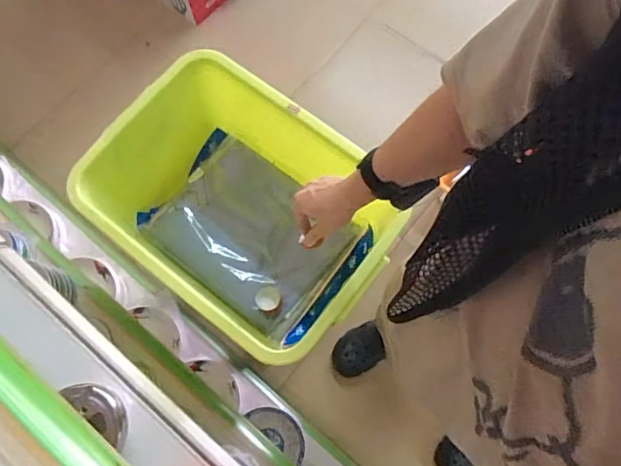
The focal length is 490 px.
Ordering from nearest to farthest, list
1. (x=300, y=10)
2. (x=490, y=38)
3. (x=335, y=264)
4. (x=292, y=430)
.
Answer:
(x=490, y=38), (x=335, y=264), (x=292, y=430), (x=300, y=10)

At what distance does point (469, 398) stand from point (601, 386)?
0.193 metres

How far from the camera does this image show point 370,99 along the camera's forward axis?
1.719 meters

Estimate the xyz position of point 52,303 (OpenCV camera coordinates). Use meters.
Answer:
(-0.390, 0.107, 0.739)

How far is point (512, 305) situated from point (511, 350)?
0.035 m

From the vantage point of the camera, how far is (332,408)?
1.442 metres

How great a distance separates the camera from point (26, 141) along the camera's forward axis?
1775mm

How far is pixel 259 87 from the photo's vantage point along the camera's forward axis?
2.933ft

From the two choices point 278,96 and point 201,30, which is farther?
point 201,30

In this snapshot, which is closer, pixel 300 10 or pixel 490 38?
pixel 490 38

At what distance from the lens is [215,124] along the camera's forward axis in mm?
1063

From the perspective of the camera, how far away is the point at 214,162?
1072 millimetres

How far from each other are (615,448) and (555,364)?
2.32 inches

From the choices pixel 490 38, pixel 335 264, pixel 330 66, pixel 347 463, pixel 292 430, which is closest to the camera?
pixel 490 38

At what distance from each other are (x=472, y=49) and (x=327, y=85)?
1.346 meters

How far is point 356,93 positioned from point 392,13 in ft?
1.129

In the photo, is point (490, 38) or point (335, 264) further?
point (335, 264)

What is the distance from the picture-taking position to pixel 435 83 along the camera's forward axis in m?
1.780

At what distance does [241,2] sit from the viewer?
72.91 inches

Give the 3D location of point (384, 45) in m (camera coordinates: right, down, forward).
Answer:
(0.269, -0.677, 1.771)

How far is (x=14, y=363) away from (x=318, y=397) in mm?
1107

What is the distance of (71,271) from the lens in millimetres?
1071

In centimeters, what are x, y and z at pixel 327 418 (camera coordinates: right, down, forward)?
(4.8, 54.2, 142.9)
